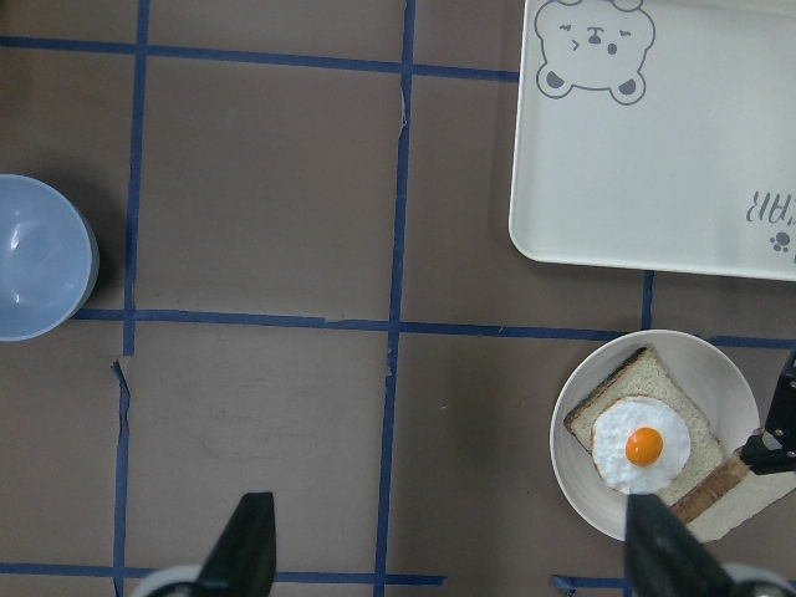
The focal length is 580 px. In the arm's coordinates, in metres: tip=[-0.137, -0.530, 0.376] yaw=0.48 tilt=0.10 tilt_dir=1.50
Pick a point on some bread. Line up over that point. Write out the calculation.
Bread: pixel (730, 494)
Spot straight below the gripper: (393, 354)
Gap right in the image ≈ 0.230 m
Gap up in the image ≈ -0.086 m
Image right, in the arm's axes = (cos(yaw), sin(yaw)) = (cos(0.48), sin(0.48)) = (0.887, 0.462)
Image up, in the arm's axes = (-sin(yaw), cos(yaw)) = (-0.462, 0.887)
Move = gap right · image right + gap up · image up = 0.230 · (0.887, 0.462) + (-0.086) · (-0.462, 0.887) = (0.244, 0.030) m
Target = tip + move = (-0.137, -0.530) + (0.244, 0.030) = (0.107, -0.500) m
Distance to move = √(0.244² + 0.030²) = 0.246 m
Lined up before moving (within 0.02 m)? 0.246 ≥ 0.02, so no
